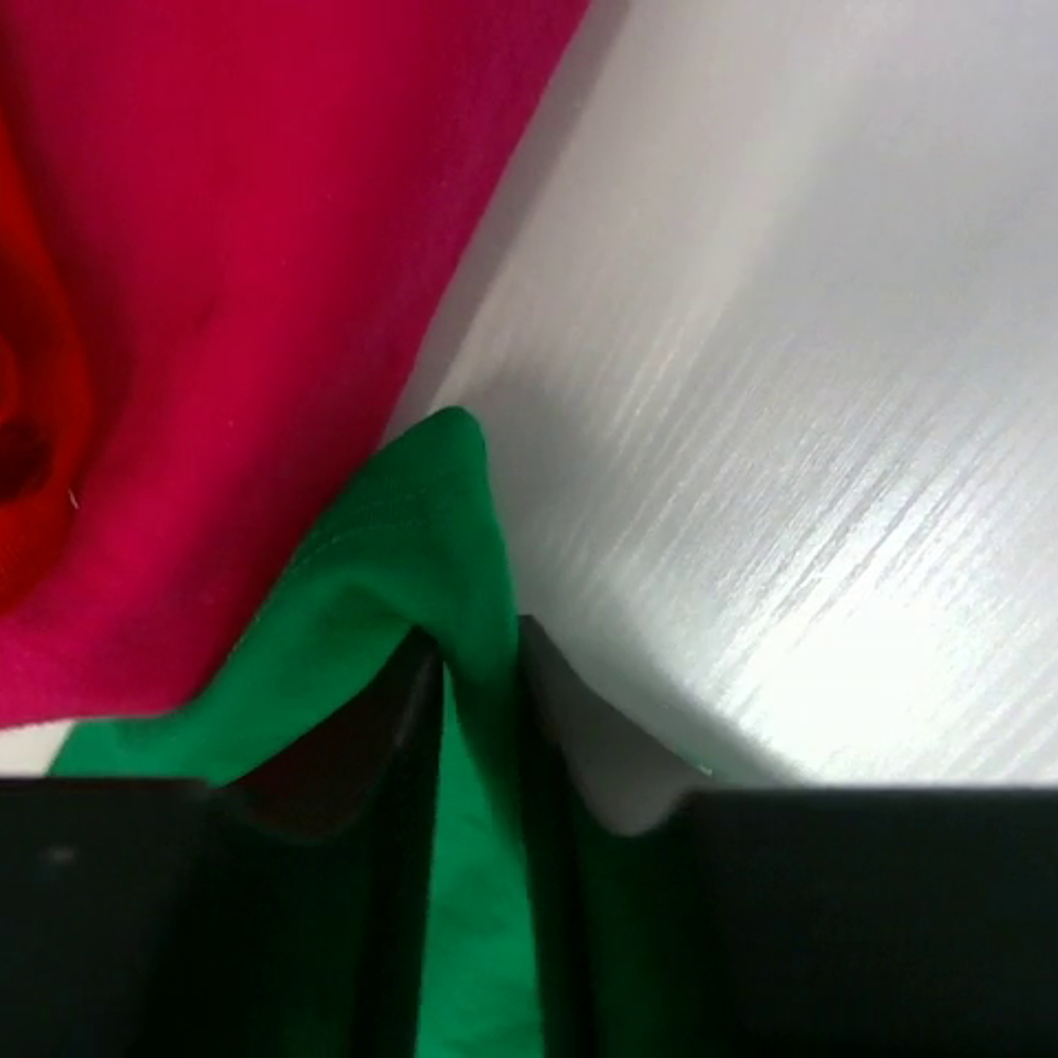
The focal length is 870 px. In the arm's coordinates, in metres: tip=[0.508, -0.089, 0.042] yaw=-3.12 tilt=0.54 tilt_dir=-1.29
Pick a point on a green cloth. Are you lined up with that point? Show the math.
Green cloth: at (426, 519)
Spot straight below the gripper: (474, 639)
Error right in the image ≈ -0.008 m
Error up in the image ≈ 0.020 m
Image right, in the arm's axes = (cos(yaw), sin(yaw)) = (cos(-3.12), sin(-3.12)) = (-1.000, -0.022)
Image up, in the arm's axes = (-sin(yaw), cos(yaw)) = (0.022, -1.000)
Move = error right * image right + error up * image up = -0.008 * (-1.000, -0.022) + 0.020 * (0.022, -1.000) = (0.008, -0.020) m
New position = tip + move = (0.508, -0.089) + (0.008, -0.020) = (0.516, -0.109) m
Distance to move = sqrt(0.008^2 + (-0.020)^2) = 0.022 m
Lined up (within 0.02 m)? 0.022 >= 0.02, so no
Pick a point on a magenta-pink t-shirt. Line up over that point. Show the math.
Magenta-pink t-shirt: at (272, 265)
Spot straight below the gripper: (474, 639)
Error right in the image ≈ -0.024 m
Error up in the image ≈ 0.063 m
Image right, in the arm's axes = (cos(yaw), sin(yaw)) = (cos(-3.12), sin(-3.12)) = (-1.000, -0.022)
Image up, in the arm's axes = (-sin(yaw), cos(yaw)) = (0.022, -1.000)
Move = error right * image right + error up * image up = -0.024 * (-1.000, -0.022) + 0.063 * (0.022, -1.000) = (0.025, -0.062) m
New position = tip + move = (0.508, -0.089) + (0.025, -0.062) = (0.533, -0.151) m
Distance to move = sqrt(0.025^2 + (-0.062)^2) = 0.067 m
Lined up already (within 0.02 m)? 0.067 >= 0.02, so no
